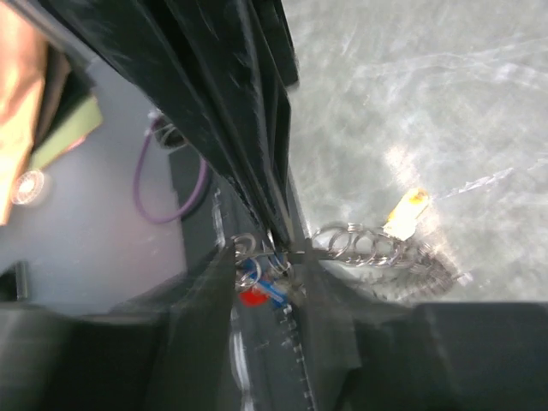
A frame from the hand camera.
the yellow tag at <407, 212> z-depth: 34.7 centimeters
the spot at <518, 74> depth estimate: 36.1 centimeters
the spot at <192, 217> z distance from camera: 43.6 centimeters
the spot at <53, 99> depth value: 61.9 centimeters
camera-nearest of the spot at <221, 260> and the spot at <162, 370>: the spot at <162, 370>
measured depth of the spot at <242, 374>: 34.3 centimeters
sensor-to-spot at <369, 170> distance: 38.0 centimeters
